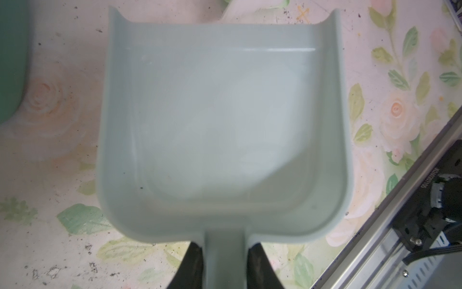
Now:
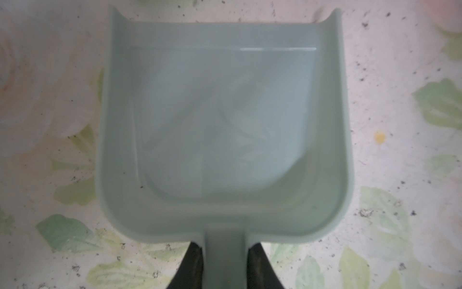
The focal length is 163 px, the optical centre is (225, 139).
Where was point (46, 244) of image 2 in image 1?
[64, 229]
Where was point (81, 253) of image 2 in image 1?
[95, 233]
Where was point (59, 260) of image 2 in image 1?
[73, 242]
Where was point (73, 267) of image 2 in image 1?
[86, 247]
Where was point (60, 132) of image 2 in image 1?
[90, 142]
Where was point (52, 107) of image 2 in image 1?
[87, 126]
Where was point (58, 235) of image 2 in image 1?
[76, 221]
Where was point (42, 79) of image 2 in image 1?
[82, 107]
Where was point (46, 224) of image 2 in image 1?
[67, 212]
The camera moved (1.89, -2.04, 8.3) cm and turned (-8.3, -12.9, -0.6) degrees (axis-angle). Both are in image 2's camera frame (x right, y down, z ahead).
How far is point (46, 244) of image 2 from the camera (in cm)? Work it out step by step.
Match in image 1: (64, 229)
Lens distortion: small, but non-square pixels can throw off triangulation
Depth by eye ~ 13.2 cm
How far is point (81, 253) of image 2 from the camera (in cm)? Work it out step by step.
Match in image 1: (95, 233)
Lens distortion: small, but non-square pixels can throw off triangulation
Depth by eye ~ 13.1 cm
